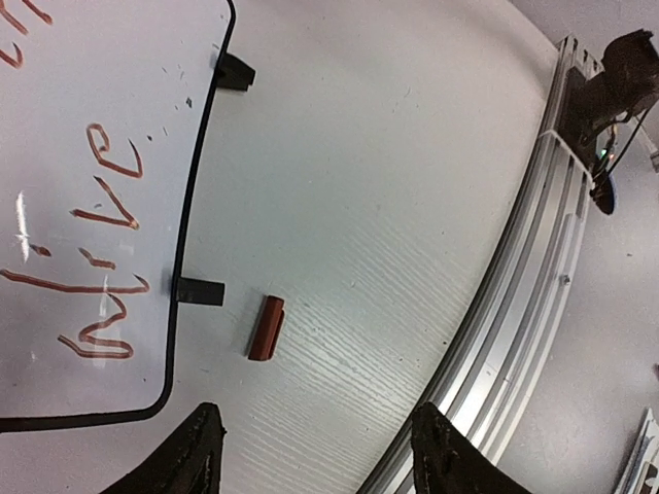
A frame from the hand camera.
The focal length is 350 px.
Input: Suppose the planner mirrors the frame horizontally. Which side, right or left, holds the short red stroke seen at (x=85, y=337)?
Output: right
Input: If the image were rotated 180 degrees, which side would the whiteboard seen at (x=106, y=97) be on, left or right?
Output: right
